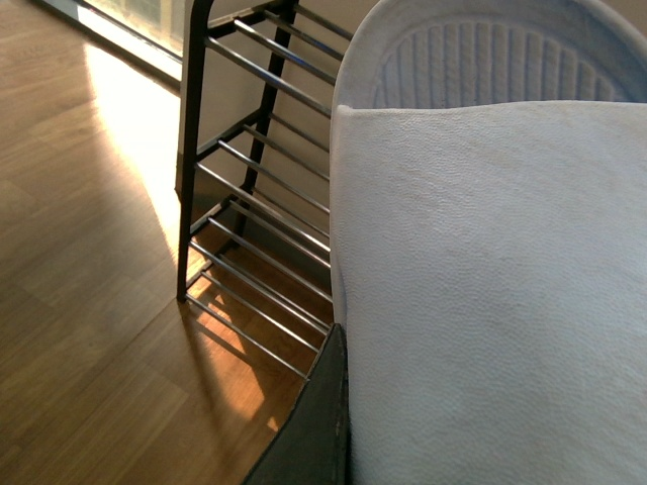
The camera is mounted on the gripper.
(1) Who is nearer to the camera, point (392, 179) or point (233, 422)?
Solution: Point (392, 179)
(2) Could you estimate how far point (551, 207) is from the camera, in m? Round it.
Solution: 0.07 meters
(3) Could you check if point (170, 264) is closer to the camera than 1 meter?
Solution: Yes
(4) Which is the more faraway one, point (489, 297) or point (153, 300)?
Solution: Point (153, 300)
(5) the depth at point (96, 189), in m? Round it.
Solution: 0.85 meters
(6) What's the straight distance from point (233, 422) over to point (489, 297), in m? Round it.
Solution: 0.65 meters
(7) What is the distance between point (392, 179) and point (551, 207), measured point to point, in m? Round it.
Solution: 0.03 meters
